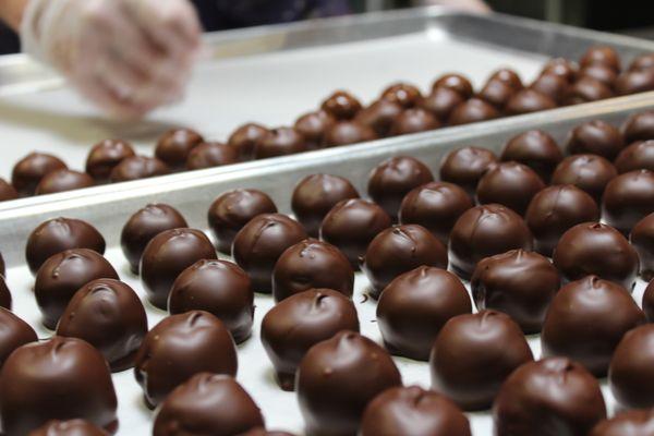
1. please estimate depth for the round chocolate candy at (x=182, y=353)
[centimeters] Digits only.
39.7
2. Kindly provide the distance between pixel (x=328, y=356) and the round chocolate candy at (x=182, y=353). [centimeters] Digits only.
4.4
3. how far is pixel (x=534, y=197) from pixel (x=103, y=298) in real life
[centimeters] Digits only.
17.2
